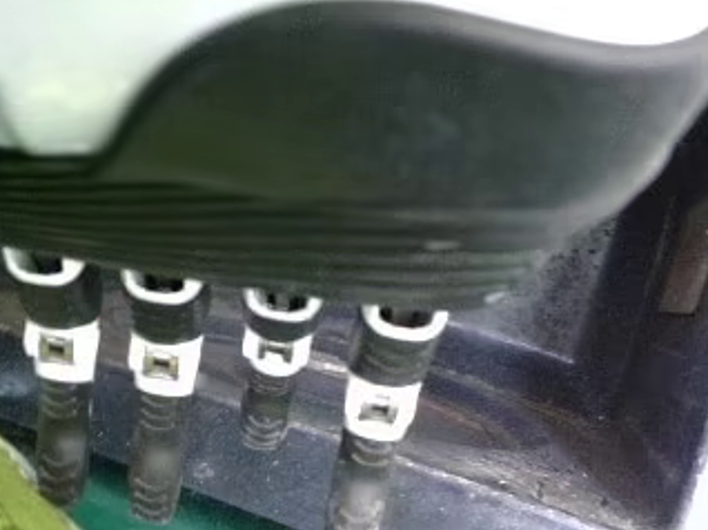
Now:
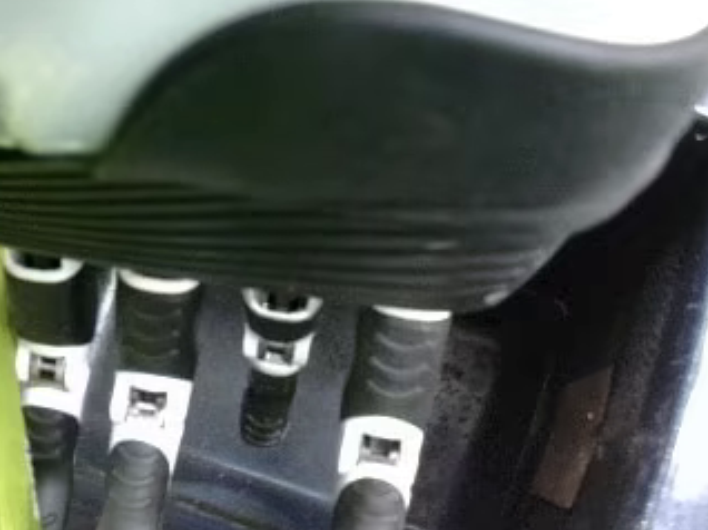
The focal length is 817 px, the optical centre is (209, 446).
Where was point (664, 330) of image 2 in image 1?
out of view
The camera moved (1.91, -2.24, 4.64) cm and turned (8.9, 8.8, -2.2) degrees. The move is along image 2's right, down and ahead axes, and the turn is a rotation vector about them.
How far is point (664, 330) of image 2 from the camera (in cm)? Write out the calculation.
Match in image 1: out of view, so can't triangulate
Depth ~ 21.7 cm
